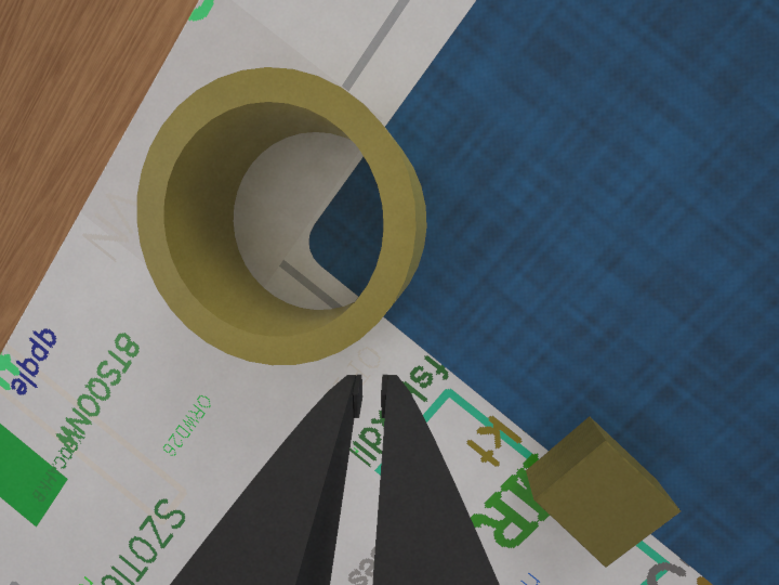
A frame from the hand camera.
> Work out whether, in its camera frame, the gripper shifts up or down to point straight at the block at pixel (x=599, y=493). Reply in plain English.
The answer is down.
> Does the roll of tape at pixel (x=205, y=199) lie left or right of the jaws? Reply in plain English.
It's left for the roll of tape at pixel (x=205, y=199).
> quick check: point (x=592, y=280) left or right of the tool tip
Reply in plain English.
Should be right.
